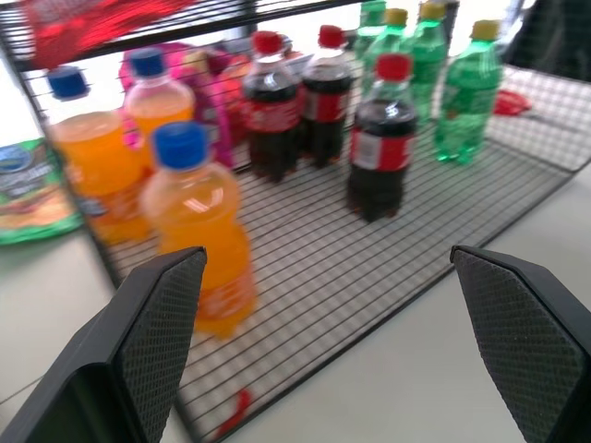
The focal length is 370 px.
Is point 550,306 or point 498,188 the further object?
point 498,188

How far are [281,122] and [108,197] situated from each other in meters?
0.181

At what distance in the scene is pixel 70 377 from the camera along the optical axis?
55 millimetres

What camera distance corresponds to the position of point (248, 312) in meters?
0.286

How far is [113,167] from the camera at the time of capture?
31.0 centimetres

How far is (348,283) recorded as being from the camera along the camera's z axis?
32.1 centimetres

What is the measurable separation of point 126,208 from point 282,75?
0.649 ft

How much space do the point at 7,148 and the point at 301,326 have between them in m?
0.440

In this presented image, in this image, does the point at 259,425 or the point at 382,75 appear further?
the point at 382,75

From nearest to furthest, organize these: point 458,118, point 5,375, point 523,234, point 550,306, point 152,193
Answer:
1. point 550,306
2. point 152,193
3. point 5,375
4. point 523,234
5. point 458,118

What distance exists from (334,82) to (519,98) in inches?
16.56

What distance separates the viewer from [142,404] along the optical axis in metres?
0.065

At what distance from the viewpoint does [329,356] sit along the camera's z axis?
0.879 feet

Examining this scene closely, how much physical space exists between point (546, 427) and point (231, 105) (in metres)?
0.466

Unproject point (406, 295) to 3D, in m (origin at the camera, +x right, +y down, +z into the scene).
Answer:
(0.095, 0.062, 0.310)

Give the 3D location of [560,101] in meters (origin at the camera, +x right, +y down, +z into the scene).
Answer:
(0.455, -0.211, 0.614)

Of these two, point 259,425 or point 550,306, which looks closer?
point 550,306

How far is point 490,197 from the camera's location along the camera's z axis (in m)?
0.412

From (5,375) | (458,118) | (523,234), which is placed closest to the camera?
(5,375)

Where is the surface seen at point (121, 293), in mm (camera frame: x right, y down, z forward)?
(-35, 14, 72)

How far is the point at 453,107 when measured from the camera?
41.8 cm

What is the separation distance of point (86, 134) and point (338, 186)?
264 mm

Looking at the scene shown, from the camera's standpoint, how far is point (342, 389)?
0.249 meters
